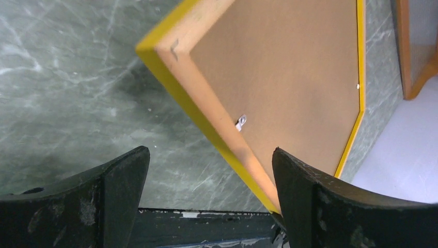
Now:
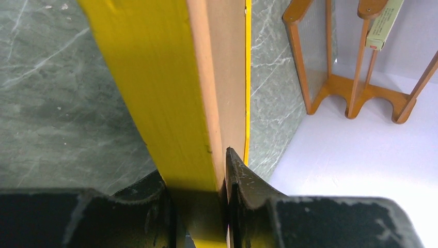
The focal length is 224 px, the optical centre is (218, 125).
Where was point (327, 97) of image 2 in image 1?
[435, 76]
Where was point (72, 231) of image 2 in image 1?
on the gripper
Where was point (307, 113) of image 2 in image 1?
[404, 98]
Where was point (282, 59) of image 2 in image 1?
[381, 34]
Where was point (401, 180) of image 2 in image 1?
out of view
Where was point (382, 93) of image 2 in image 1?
out of view
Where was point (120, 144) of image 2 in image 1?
[206, 144]
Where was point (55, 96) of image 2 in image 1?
[146, 97]
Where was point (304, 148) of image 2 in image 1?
[399, 141]
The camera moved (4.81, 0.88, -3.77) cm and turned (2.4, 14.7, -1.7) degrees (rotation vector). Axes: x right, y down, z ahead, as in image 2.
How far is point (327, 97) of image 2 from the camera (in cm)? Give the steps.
Same point in image 1: (435, 76)
Lens distortion: small
With the camera's turn undone = (435, 76) rotated by (-2.4, -14.7, 1.7) degrees = (344, 98)
Parallax in x = 344 - 327 = 17 px
Pixels from centre = 344 - 218 = 126 px
Depth = (focal length · move right - pixels from centre · move ahead) / parallax = (224 · 4.81 - 126 · (-3.77)) / 17 = (1077.44 - (-475.02)) / 17 = 1552.46 / 17 = 91.3 cm
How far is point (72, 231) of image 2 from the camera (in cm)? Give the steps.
Same point in image 1: it moves with the camera, so can't triangulate
Depth by eye ≈ 3.0 cm
